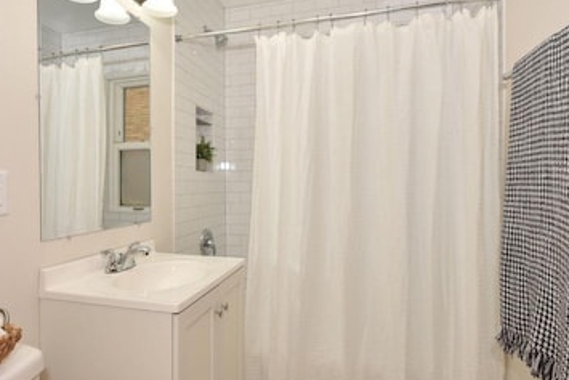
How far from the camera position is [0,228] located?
93 cm

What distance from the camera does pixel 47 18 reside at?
1.07m

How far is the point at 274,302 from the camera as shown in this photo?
177 cm

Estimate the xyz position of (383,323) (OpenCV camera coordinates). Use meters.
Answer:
(0.43, 0.61, 1.69)

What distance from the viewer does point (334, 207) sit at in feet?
5.65

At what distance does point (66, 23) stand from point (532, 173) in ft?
5.28

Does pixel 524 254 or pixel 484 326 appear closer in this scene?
pixel 524 254

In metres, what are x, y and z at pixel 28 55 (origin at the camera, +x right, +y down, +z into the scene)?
(-0.81, -0.42, 1.00)

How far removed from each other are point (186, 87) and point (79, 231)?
41.7 inches

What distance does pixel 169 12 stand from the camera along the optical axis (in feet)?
4.96

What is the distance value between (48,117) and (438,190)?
1580mm

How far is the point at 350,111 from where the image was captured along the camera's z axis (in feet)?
5.54

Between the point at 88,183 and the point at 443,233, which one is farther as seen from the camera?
the point at 443,233

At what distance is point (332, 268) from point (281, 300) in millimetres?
300

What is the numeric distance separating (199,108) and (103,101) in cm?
80

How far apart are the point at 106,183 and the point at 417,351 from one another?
61.5 inches

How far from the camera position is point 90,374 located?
1031 millimetres

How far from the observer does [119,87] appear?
1.43m

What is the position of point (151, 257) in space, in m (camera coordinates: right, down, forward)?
(-0.60, 0.30, 1.51)

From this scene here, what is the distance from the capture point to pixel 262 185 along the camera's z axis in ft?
5.84

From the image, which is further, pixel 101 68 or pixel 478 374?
pixel 478 374
